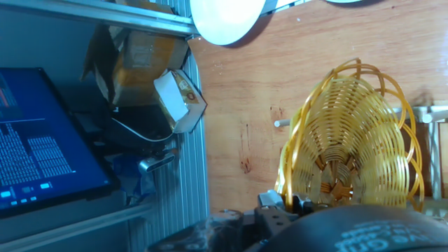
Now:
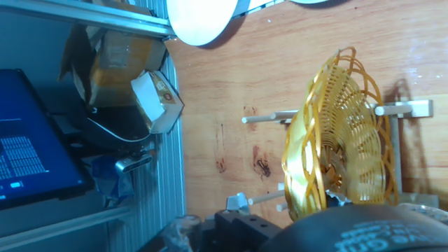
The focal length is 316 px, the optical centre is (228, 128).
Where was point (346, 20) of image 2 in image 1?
[382, 20]
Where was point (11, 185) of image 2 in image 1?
[41, 186]
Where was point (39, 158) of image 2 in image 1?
[65, 158]
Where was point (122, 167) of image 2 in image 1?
[146, 167]
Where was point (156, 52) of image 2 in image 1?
[178, 51]
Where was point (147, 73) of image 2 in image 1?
[169, 73]
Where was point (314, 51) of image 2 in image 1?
[347, 51]
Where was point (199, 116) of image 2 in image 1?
[222, 116]
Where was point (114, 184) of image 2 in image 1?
[136, 182]
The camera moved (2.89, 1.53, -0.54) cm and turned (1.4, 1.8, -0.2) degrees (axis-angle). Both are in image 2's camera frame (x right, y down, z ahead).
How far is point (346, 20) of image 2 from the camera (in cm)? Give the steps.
Same point in image 1: (382, 20)
Lens distortion: small
Without the rotation = (382, 20) rotated by (-1.4, -1.8, 0.2) degrees = (369, 31)
Shift in x = 369 - 346 = 23 px
Pixels from centre = 369 - 228 = 141 px
Depth = (focal length · move right - pixels from centre · move ahead) / shift = (316 · 2.89 - 141 · (-0.54)) / 23 = (913.24 - (-76.14)) / 23 = 989.38 / 23 = 43.0 cm
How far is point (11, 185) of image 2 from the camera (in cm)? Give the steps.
Same point in image 1: (41, 186)
Lens distortion: small
Without the rotation = (41, 186) rotated by (-1.4, -1.8, 0.2) degrees = (26, 195)
Shift in x = 26 - 11 = 15 px
Pixels from centre = 26 - 228 = -202 px
Depth = (focal length · move right - pixels from centre · move ahead) / shift = (316 · 2.89 - (-202) · (-0.54)) / 15 = (913.24 - 109.08) / 15 = 804.16 / 15 = 53.6 cm
